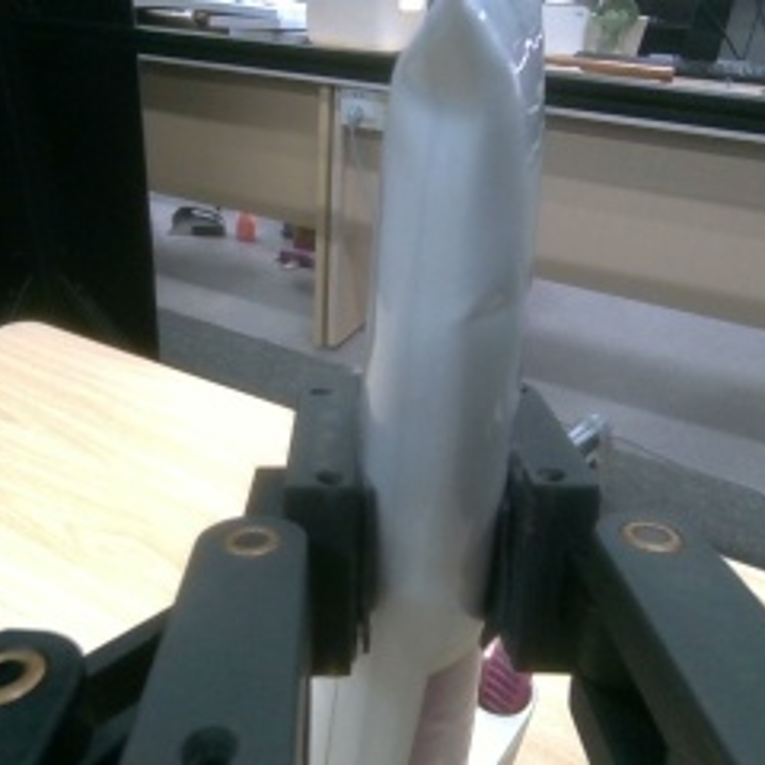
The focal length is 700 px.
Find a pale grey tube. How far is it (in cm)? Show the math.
Position in the image: (451, 288)
Endpoints: (368, 374), (517, 392)
Apparent size = √((517 − 368)² + (392 − 374)²) = 150 px
Real size ≈ 1.6 cm
Depth = focal length × real size / apparent size = 700 × 1.6 / 150 = 7.5 cm
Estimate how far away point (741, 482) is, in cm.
151.6
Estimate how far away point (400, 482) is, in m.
0.077
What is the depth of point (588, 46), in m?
1.691
